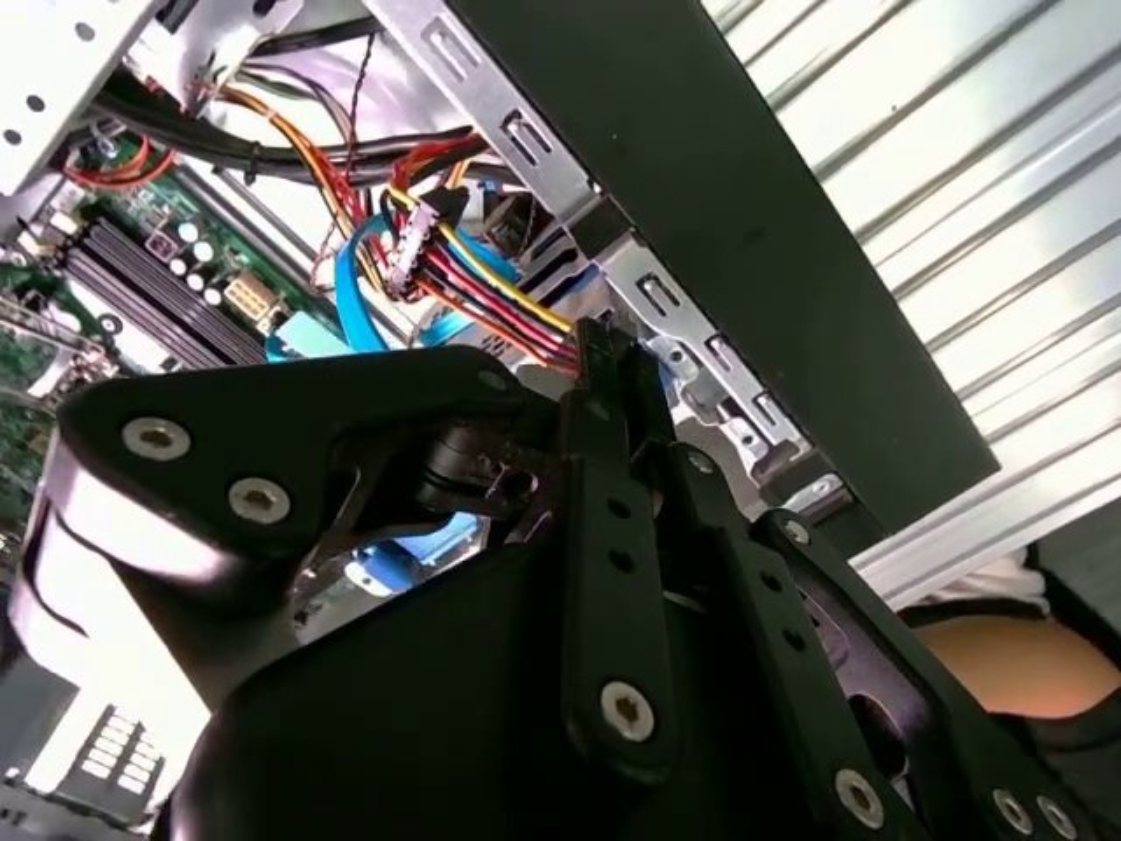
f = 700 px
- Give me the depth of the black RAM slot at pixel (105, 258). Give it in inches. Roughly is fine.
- Looking through the camera, the black RAM slot at pixel (105, 258) is about 12 inches away.
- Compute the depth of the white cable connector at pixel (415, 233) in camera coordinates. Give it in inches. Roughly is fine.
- The camera depth at the white cable connector at pixel (415, 233) is 6 inches.
